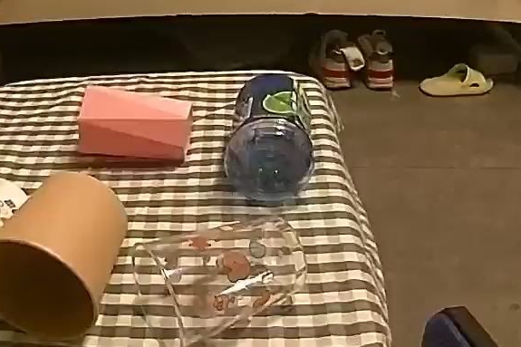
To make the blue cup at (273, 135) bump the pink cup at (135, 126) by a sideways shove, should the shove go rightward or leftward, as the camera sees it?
Leftward.

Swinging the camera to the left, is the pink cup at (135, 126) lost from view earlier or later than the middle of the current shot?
Later.

